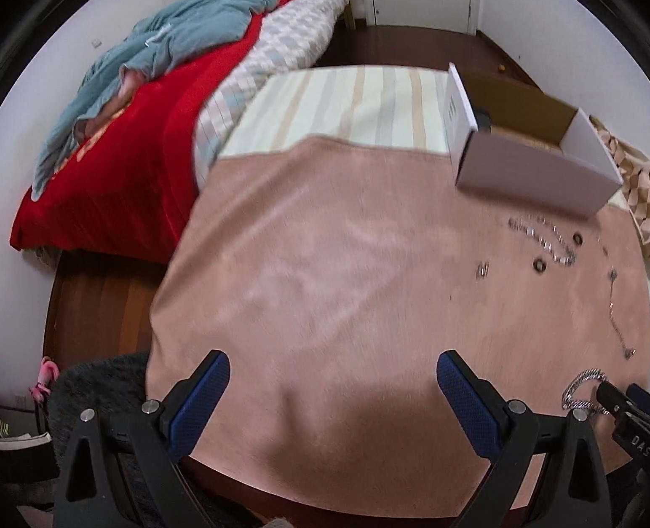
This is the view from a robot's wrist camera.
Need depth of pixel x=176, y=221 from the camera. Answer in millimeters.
363 millimeters.

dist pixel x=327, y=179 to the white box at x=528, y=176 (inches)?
7.3 inches.

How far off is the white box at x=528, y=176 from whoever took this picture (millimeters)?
163 millimeters.

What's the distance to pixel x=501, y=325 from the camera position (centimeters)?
15.8 centimeters.

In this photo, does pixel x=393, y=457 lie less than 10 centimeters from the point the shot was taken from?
Nope.

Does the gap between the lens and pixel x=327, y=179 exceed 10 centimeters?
Yep.

